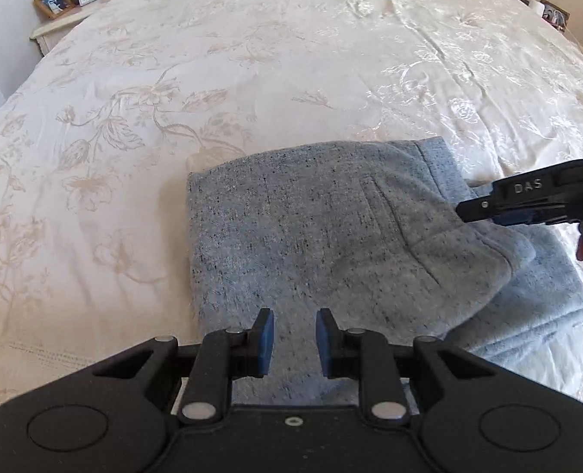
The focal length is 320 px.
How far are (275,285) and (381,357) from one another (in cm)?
12.8

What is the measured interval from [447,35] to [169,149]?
0.649 meters

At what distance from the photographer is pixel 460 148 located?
32.3cm

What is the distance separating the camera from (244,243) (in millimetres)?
227

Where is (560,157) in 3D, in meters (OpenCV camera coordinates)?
(0.404, -0.121, 0.339)

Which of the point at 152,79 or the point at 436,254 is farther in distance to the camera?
the point at 152,79

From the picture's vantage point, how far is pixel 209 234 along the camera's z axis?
9.17 inches

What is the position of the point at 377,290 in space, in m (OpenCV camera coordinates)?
(0.058, 0.036, 0.204)

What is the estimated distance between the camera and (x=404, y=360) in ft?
0.295

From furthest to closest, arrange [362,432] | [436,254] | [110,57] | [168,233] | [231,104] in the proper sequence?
[110,57] > [231,104] > [168,233] > [436,254] > [362,432]

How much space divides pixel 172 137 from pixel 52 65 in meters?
0.486

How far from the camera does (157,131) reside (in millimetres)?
321

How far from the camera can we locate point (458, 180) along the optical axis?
269 millimetres

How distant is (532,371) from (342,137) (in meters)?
0.291

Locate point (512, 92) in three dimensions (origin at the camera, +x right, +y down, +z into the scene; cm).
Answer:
(39.4, -26.0, 42.2)

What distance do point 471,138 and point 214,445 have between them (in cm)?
40.7

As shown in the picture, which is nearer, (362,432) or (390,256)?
(362,432)

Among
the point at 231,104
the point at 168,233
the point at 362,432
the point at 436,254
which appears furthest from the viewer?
the point at 231,104

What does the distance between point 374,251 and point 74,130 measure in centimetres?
38.4

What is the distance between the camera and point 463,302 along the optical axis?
7.54 inches

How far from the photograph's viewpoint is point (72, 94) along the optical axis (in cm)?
36.5

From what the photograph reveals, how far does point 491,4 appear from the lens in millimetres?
747

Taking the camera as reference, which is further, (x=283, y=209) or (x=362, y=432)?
(x=283, y=209)
